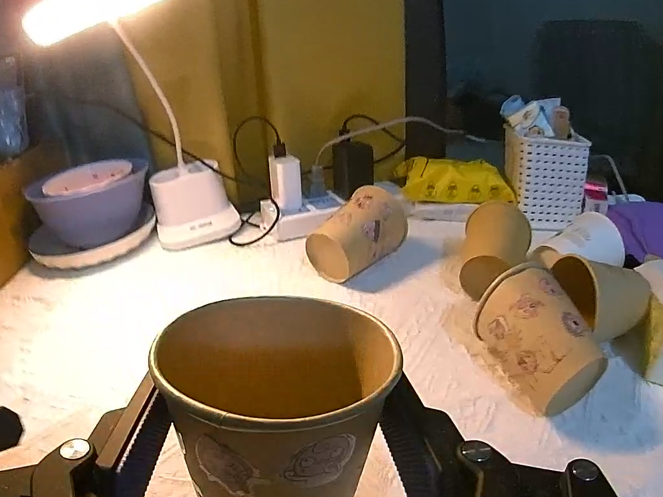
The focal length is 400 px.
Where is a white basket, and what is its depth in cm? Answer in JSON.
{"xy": [545, 171], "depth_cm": 37.2}
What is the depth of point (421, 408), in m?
0.09
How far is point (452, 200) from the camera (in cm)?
43.4
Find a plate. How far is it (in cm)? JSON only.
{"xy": [46, 246], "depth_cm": 43.8}
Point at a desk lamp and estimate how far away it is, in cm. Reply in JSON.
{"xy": [196, 211], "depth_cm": 48.2}
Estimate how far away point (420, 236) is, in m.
0.42
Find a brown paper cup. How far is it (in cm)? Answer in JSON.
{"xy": [367, 229], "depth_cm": 34.5}
